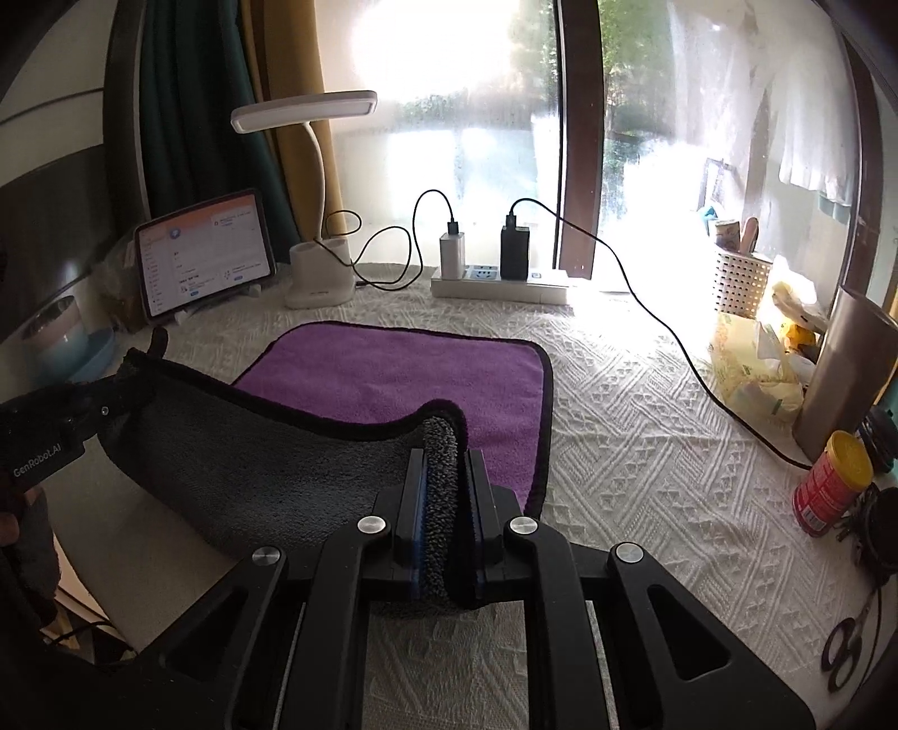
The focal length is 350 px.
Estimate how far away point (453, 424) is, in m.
0.129
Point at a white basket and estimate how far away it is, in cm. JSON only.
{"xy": [731, 279], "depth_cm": 32.4}
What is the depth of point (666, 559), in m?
0.151
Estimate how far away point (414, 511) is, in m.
0.082
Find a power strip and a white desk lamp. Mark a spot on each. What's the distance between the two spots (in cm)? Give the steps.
Power strip: pixel (481, 282), depth ≈ 44.3 cm
White desk lamp: pixel (322, 282), depth ≈ 47.5 cm
Difference across the image ≈ 22.8 cm
Depth difference = 47.5 - 44.3 = 3.2 cm
Total distance = √(difference across the image² + depth difference²) = √(22.8² + 3.2²) = 23.0 cm
